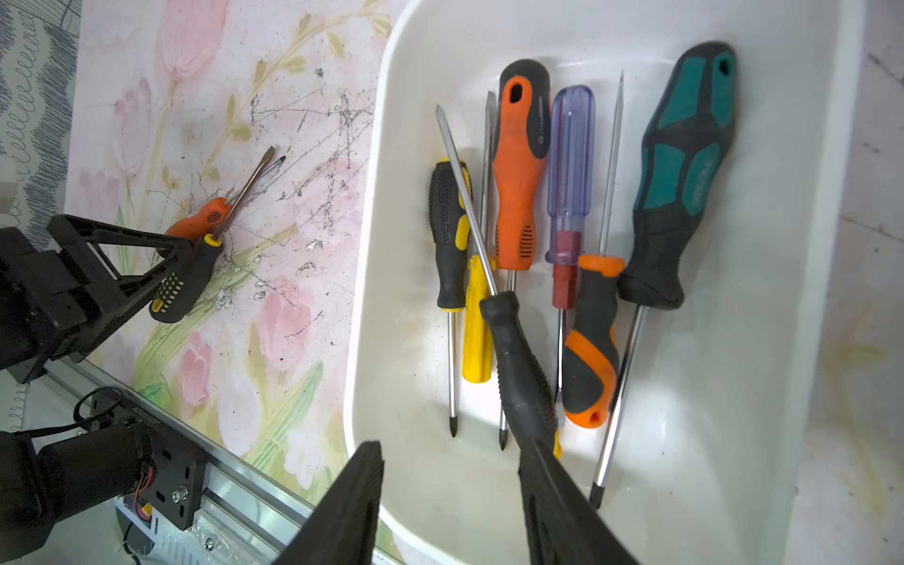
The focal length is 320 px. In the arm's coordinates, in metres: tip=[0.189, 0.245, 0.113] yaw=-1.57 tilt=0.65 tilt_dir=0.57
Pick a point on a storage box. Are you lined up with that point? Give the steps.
Storage box: pixel (733, 416)
Going straight down, the gripper lands at: (503, 392)
Gap right in the image ≈ 0.090 m
Gap up in the image ≈ 0.004 m
Image right, in the arm's axes = (cos(yaw), sin(yaw)) = (cos(-1.57), sin(-1.57)) = (0.001, -1.000)
Image up, in the arm's axes = (-sin(yaw), cos(yaw)) = (1.000, 0.001)
Move = gap right × image right + gap up × image up = 0.090 × (0.001, -1.000) + 0.004 × (1.000, 0.001) = (0.004, -0.090) m
Goal = tip + move = (0.189, 0.245) + (0.004, -0.090) = (0.193, 0.155) m
Length of the move = √(0.004² + (-0.090)²) = 0.090 m
Lined up (within 0.02 m)? 0.090 ≥ 0.02, so no
